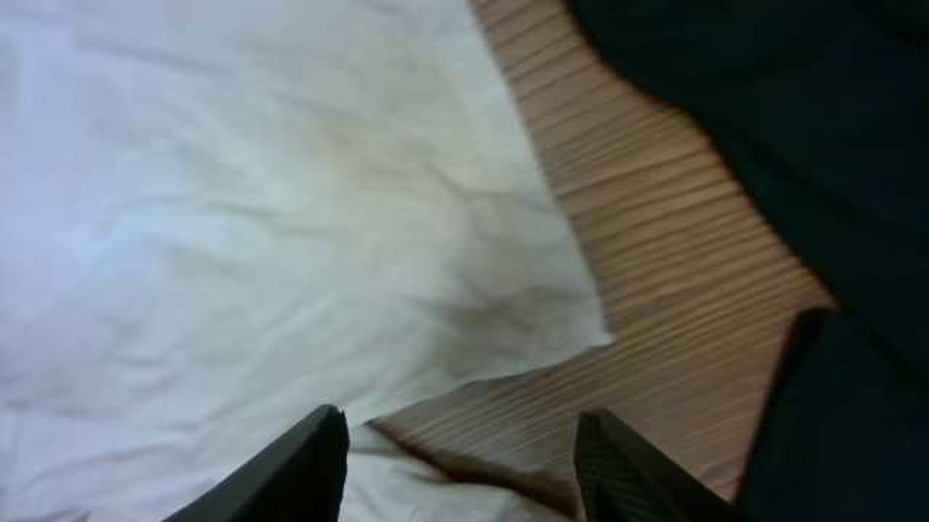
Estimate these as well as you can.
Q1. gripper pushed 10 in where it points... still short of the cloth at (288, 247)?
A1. No.

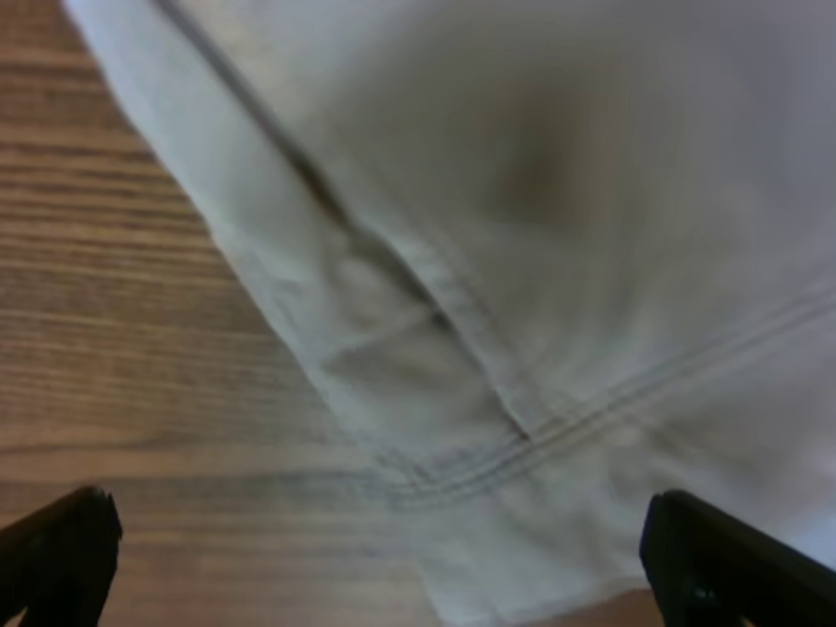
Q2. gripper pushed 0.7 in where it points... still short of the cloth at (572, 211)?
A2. Yes.

